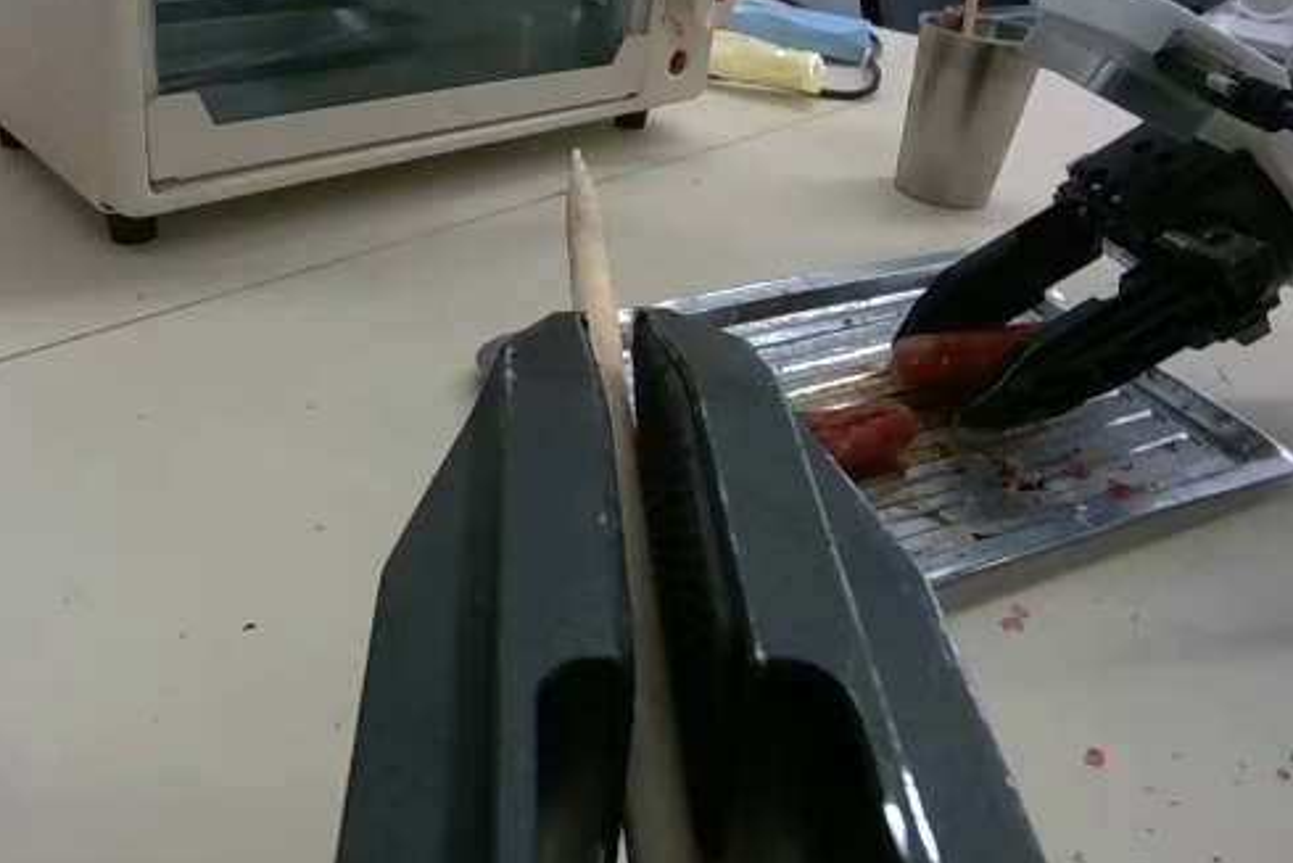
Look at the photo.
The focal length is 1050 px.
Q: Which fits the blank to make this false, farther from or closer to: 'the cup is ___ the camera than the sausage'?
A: closer to
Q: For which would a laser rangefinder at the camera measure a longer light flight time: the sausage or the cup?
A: the cup
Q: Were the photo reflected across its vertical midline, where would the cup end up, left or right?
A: left
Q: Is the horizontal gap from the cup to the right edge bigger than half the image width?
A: no
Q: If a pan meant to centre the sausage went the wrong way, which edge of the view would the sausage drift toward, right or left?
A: right
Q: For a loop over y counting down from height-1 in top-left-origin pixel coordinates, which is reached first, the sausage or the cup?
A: the sausage
